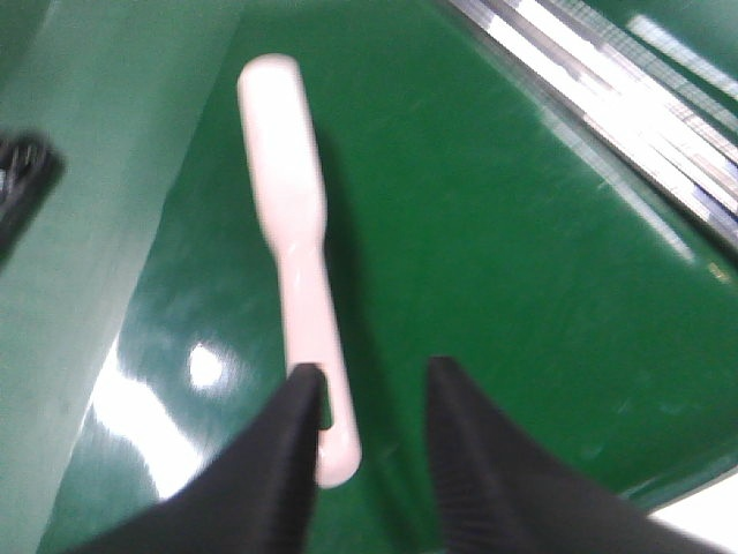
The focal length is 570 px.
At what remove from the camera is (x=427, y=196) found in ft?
1.28

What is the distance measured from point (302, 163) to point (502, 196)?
0.473 ft

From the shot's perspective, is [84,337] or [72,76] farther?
[72,76]

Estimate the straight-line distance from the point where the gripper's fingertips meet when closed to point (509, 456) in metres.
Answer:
0.04

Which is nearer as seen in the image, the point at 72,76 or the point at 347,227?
the point at 347,227

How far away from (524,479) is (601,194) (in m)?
0.35

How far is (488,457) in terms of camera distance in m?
0.10

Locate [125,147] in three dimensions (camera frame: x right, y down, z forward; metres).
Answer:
(-0.170, -0.078, 0.399)

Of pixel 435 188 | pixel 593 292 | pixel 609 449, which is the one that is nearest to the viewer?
pixel 609 449

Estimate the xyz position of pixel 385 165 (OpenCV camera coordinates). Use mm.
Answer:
(11, -66, 400)

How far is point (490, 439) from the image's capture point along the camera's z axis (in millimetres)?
96

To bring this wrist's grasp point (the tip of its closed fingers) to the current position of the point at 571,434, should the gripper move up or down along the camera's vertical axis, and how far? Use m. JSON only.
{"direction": "down", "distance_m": 0.066}

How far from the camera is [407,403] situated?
12.60 inches

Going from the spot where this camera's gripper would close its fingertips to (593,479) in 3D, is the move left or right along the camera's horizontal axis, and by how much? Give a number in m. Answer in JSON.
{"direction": "right", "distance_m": 0.029}

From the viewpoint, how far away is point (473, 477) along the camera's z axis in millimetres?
114

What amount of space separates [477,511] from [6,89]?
1.500 feet

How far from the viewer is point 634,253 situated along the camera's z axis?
37.1 centimetres

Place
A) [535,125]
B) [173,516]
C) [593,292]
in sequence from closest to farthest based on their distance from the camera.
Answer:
1. [173,516]
2. [593,292]
3. [535,125]

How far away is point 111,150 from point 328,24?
0.20 metres

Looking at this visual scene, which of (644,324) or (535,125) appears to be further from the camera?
(535,125)

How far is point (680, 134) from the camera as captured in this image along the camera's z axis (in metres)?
0.42

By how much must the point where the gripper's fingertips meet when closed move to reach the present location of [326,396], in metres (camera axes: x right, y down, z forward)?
(-0.019, 0.029, 0.126)

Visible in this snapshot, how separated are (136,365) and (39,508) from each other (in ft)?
0.27

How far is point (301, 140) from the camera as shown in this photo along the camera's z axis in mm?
335

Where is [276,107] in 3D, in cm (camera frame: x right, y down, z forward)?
(-5.7, -9.2, 34.7)

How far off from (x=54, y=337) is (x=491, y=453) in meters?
0.31

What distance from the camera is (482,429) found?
0.329 feet
